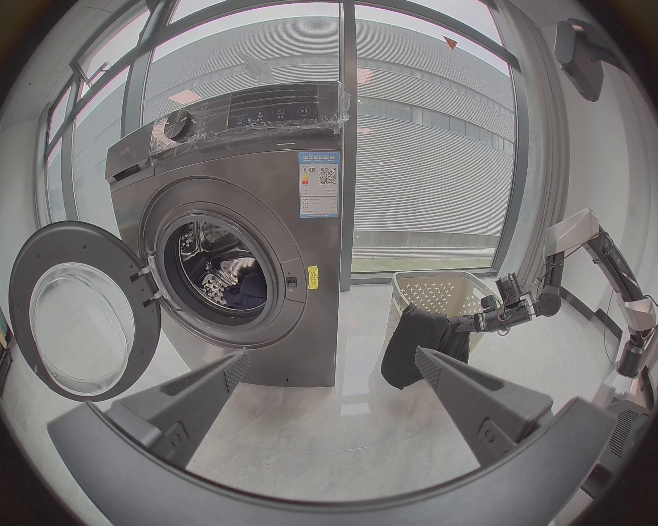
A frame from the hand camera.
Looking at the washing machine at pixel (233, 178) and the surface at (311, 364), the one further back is the surface at (311, 364).
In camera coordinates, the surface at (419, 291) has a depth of 672 millimetres.
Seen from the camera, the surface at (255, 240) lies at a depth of 324 millimetres.
